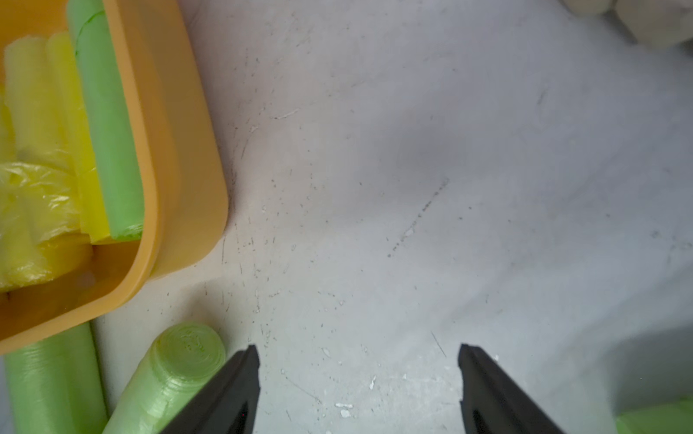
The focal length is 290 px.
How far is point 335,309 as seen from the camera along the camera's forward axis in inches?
7.51

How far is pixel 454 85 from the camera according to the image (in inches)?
6.28

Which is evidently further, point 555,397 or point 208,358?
point 208,358

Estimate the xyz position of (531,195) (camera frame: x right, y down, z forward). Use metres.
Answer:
(0.098, -0.011, 0.151)

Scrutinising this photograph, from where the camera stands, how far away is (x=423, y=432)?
0.581 ft

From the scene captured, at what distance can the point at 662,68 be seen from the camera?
5.06 inches

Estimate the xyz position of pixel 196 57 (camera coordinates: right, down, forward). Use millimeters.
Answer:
(-113, -113, 218)

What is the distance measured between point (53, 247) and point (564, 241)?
32.7 centimetres

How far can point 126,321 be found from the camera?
0.256 meters

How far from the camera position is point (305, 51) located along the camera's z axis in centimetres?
18.9

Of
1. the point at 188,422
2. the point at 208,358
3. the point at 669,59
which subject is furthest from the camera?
the point at 208,358

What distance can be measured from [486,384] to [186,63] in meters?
0.229

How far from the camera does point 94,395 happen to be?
257mm

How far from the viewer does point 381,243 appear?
0.179m

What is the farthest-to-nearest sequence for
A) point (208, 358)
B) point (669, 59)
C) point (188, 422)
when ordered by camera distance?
1. point (208, 358)
2. point (669, 59)
3. point (188, 422)

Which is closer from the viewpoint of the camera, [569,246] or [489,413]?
[489,413]

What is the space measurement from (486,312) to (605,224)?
0.071 metres

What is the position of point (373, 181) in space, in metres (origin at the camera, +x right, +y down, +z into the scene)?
(0.017, -0.021, 0.178)

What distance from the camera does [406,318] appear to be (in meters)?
0.176

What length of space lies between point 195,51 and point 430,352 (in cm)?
25.4

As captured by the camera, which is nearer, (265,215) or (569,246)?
(569,246)

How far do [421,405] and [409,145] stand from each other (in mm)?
142

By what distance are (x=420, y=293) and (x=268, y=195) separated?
0.116 metres
